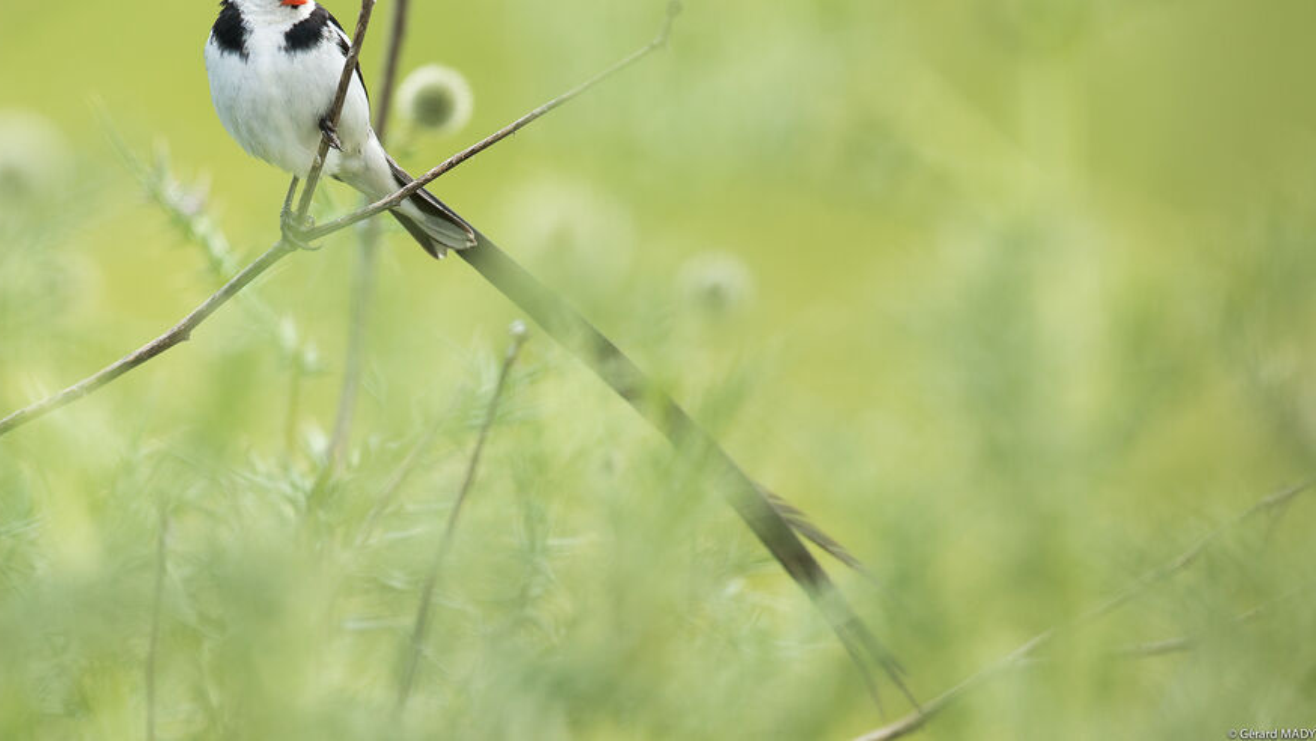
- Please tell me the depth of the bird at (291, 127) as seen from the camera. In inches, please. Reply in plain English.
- Relative to the camera, the bird at (291, 127) sits at a depth of 23.8 inches.
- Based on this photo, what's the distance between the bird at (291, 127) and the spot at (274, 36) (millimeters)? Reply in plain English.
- Going straight from the bird at (291, 127) to the spot at (274, 36) covers 29 millimeters.
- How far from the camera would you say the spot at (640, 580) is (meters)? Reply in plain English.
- The spot at (640, 580) has a depth from the camera of 0.344 meters.
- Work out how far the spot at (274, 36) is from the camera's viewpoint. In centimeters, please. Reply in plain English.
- The z-distance from the camera to the spot at (274, 36) is 60.7 centimeters.
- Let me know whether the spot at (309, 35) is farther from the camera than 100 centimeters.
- No
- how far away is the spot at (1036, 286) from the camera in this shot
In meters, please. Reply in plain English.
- Seen from the camera, the spot at (1036, 286) lies at a depth of 0.834 meters.
